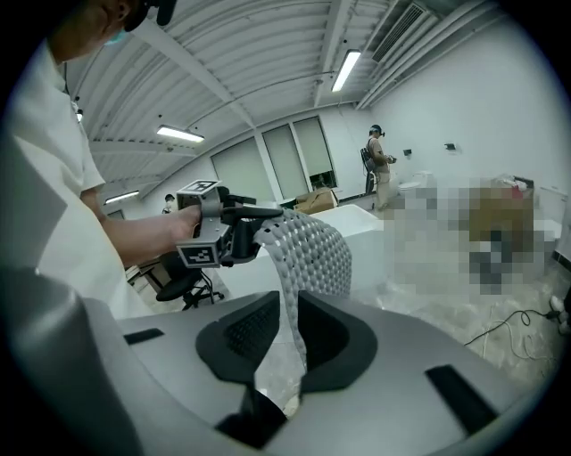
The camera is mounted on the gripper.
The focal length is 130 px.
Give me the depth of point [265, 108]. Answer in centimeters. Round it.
259 cm.
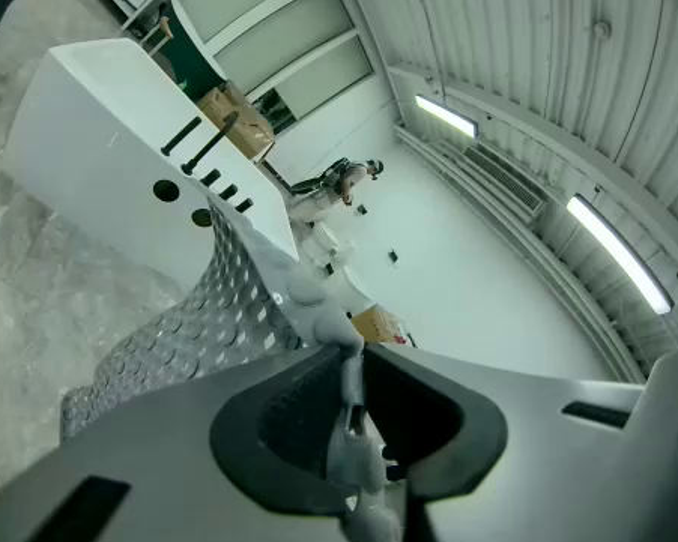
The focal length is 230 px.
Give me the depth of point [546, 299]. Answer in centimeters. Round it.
219 cm.
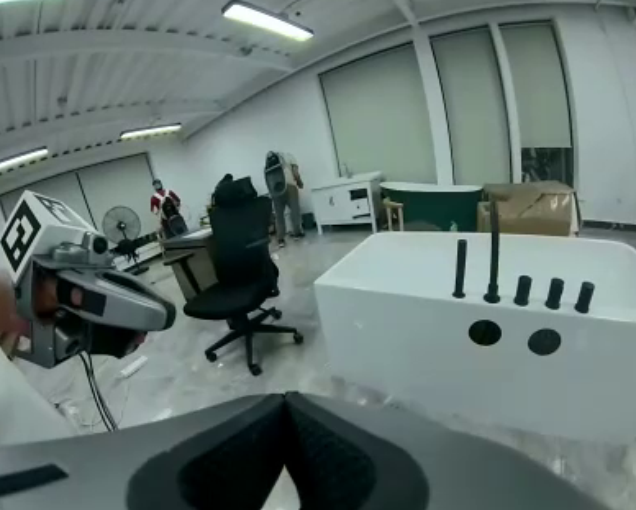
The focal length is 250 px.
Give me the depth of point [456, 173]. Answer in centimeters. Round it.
325 cm.
